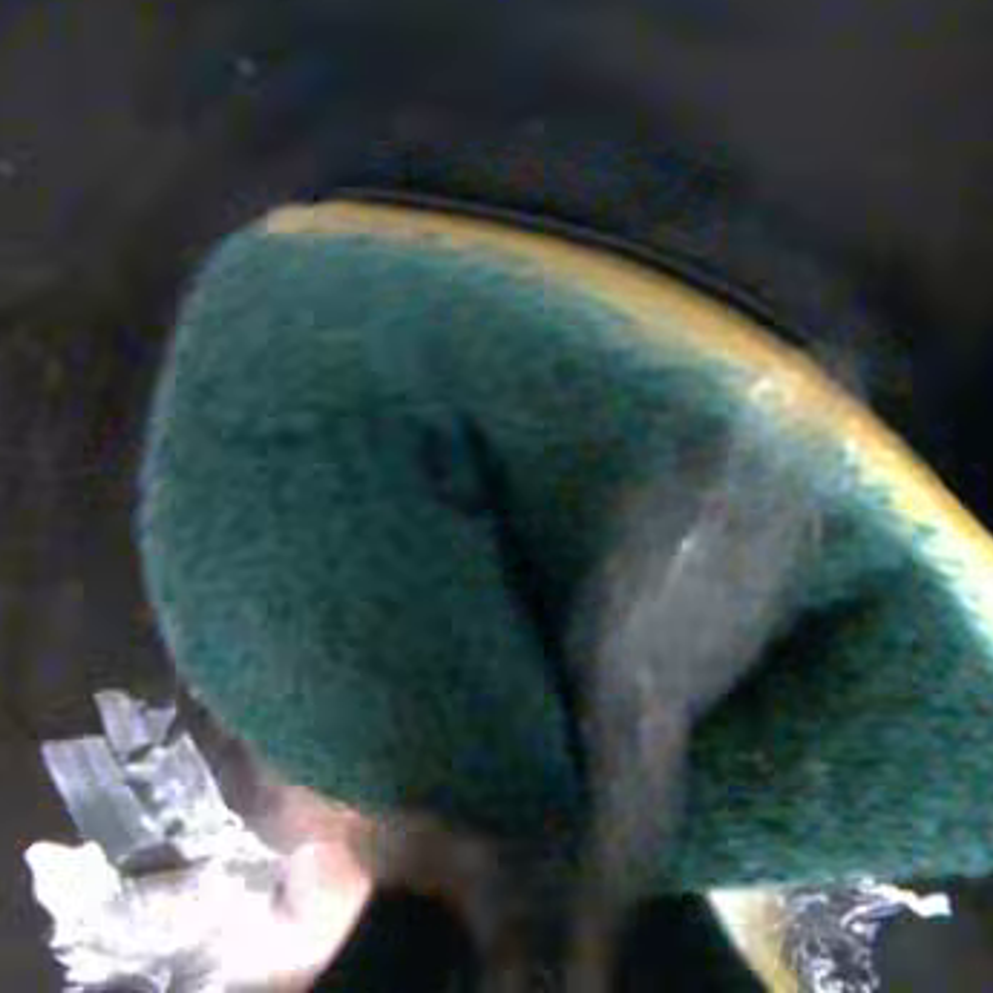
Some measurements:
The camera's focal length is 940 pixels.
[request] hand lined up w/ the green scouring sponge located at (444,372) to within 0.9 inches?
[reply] No
